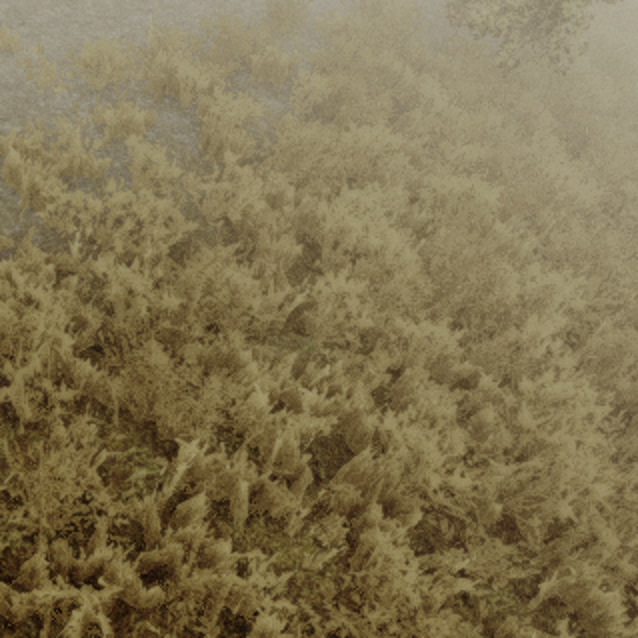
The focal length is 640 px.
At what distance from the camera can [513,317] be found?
18.9 feet

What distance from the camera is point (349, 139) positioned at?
6.33 meters

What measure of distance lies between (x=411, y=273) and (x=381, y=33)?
177 inches

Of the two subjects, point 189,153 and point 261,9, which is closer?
point 189,153

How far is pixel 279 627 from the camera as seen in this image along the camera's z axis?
3144mm

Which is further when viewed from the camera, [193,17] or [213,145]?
[193,17]

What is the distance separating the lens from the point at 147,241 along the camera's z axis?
4.52 meters

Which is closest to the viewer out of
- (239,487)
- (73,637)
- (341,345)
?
(73,637)

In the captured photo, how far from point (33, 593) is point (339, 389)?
236 cm

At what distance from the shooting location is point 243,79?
7070 millimetres

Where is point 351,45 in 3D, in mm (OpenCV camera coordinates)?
(301, -3104, 7351)

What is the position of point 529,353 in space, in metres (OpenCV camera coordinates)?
(1.44, 0.23, 4.97)

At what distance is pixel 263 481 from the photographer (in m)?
3.74

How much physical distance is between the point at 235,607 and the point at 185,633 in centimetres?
30

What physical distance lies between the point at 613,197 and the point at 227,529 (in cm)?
640

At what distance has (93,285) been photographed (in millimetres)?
4415

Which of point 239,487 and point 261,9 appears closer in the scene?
point 239,487

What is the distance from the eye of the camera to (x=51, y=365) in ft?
11.8

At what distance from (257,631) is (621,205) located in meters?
6.60

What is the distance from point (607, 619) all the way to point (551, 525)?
1.98 feet

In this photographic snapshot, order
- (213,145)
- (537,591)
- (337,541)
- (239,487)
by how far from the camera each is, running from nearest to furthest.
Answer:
(239,487) → (337,541) → (537,591) → (213,145)

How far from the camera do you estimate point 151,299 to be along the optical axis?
12.8 feet

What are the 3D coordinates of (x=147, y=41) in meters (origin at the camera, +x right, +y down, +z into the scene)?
(-1.95, -3.14, 6.89)
